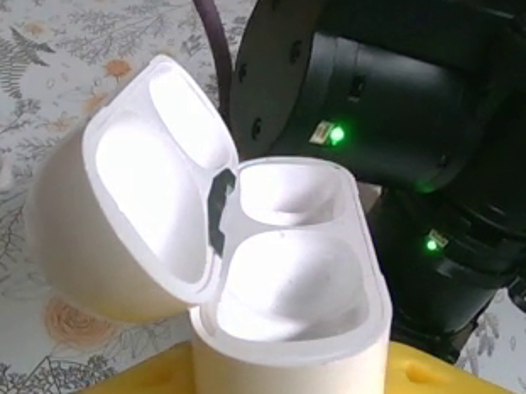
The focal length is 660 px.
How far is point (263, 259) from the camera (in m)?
0.077
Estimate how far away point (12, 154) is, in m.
0.426
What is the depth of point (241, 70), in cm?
20.8
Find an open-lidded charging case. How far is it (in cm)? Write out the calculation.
Pixel: (151, 220)
Opposite edges: (61, 143), (371, 339)
Size in pixels = sqrt((371 - 61)^2 + (339 - 143)^2) = 367 px
True size: about 3.5 cm
Depth = focal length * true size / size in pixels = 660 * 3.5 / 367 = 6.3 cm
